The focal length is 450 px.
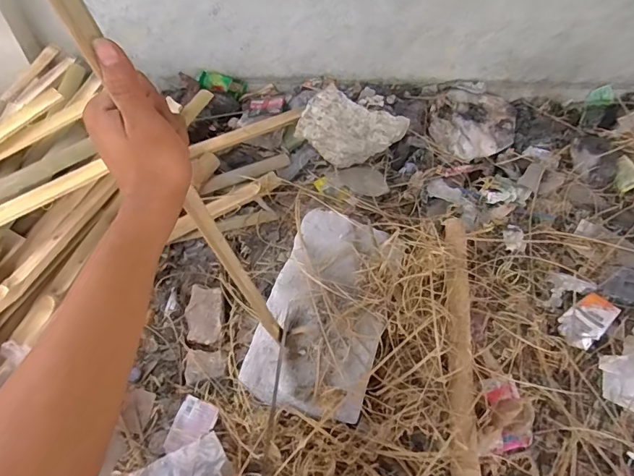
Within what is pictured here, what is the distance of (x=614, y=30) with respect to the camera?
3.389ft

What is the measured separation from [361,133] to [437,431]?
0.630 metres

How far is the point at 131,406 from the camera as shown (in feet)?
2.367

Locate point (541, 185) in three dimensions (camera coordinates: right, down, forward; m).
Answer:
(0.515, -0.120, 1.027)

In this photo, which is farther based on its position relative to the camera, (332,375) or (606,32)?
(606,32)

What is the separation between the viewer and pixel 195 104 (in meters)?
1.052

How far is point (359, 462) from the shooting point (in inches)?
26.78

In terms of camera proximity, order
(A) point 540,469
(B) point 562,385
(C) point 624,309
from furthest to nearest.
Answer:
(C) point 624,309, (B) point 562,385, (A) point 540,469

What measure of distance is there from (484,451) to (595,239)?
21.40 inches

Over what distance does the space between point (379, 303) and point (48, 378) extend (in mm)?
542

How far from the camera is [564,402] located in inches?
29.59

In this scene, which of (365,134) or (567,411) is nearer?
(567,411)

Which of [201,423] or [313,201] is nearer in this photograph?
[201,423]

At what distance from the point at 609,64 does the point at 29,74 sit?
133.7 centimetres

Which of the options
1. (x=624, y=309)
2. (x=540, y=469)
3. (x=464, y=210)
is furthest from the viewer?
(x=464, y=210)

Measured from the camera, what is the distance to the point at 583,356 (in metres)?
0.797

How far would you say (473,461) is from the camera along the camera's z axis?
0.656 meters

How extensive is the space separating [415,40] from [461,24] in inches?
4.14

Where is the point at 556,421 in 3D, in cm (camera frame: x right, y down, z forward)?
(39.7, 30.4, 74.1)

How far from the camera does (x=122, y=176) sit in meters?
0.333

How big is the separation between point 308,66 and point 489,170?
0.503 meters

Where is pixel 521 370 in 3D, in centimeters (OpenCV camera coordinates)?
(35.5, 23.0, 77.6)

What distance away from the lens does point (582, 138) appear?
1074mm
